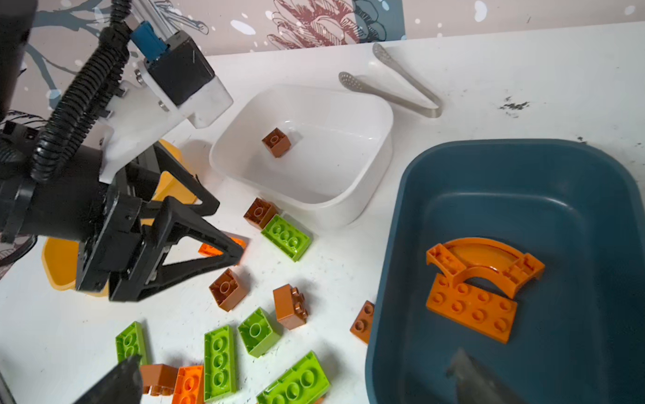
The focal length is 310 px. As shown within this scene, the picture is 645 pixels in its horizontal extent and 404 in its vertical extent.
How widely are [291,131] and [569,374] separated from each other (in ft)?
1.343

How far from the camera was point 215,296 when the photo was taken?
1.193ft

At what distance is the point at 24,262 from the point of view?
0.577m

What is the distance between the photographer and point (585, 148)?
266 mm

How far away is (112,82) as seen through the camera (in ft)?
0.543

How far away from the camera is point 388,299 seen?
263mm

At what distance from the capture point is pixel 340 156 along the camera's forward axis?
0.438m

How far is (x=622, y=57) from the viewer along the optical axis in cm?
37.9

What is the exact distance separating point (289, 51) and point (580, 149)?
54.0 centimetres

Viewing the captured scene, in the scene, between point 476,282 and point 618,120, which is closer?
point 476,282

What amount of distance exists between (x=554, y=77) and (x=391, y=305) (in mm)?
335

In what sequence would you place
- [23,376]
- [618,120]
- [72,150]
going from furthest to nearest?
[23,376]
[618,120]
[72,150]

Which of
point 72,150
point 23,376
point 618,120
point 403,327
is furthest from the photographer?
point 23,376

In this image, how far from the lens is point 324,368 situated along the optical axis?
0.306m

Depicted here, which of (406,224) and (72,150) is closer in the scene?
(72,150)

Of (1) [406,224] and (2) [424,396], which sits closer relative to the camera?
(2) [424,396]

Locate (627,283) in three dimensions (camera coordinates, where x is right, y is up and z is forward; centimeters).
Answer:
(20.7, -5.1, 23.4)

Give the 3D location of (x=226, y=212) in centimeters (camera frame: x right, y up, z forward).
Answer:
(-14.4, -1.5, 46.1)

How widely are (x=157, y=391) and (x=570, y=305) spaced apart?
0.391 meters

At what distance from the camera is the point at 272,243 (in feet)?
1.327

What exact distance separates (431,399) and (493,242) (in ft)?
0.446

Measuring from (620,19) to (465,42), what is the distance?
0.172 m

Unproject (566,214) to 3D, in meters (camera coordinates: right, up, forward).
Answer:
(0.220, -0.010, 0.303)
